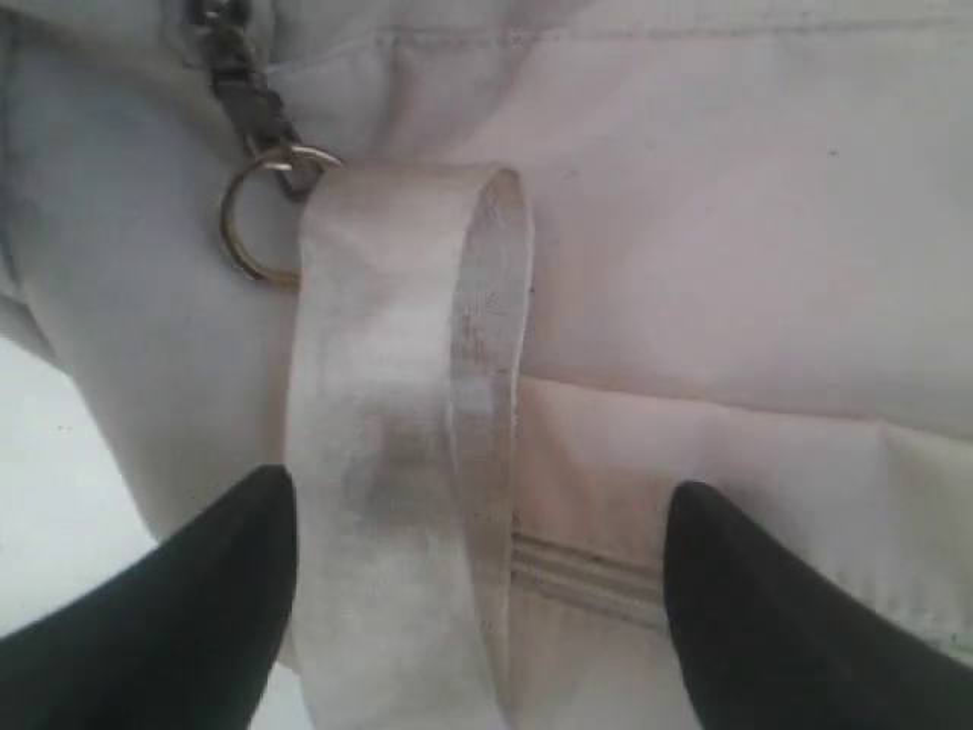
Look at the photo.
Q: how far are the fingertips from the pale webbing strap located at (414, 250)? (Unit: centimetres)
Answer:
4.6 centimeters.
